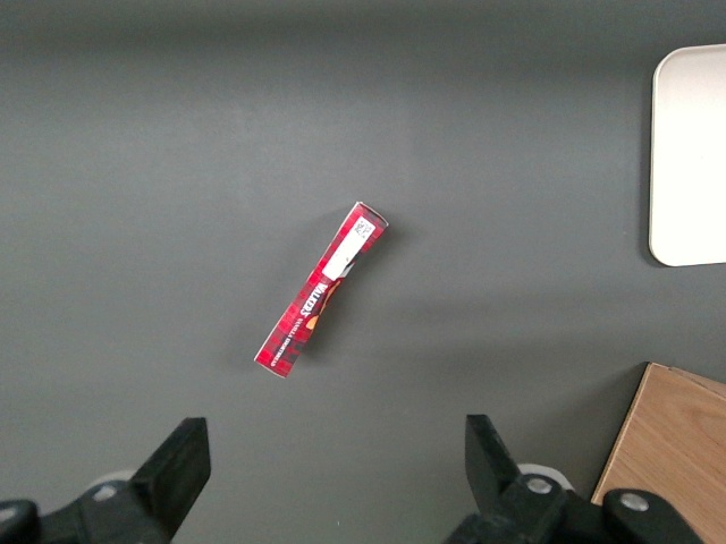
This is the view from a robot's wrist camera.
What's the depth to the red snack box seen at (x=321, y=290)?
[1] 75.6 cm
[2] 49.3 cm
[2] 49.3 cm

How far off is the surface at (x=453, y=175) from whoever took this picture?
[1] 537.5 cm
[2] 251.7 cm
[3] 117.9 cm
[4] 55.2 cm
[4] 55.2 cm

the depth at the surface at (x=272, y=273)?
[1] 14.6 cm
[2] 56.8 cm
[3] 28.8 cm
[2] 56.8 cm

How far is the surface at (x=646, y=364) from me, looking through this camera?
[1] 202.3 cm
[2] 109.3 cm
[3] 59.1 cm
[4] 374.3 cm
[3] 59.1 cm

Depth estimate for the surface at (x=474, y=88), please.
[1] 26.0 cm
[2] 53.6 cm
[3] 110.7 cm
[2] 53.6 cm

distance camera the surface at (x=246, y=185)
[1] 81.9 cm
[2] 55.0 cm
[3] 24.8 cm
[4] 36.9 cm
[2] 55.0 cm

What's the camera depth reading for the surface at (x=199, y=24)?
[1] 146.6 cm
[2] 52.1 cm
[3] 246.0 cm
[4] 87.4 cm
[2] 52.1 cm

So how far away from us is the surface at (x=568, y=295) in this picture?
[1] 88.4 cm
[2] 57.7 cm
[2] 57.7 cm

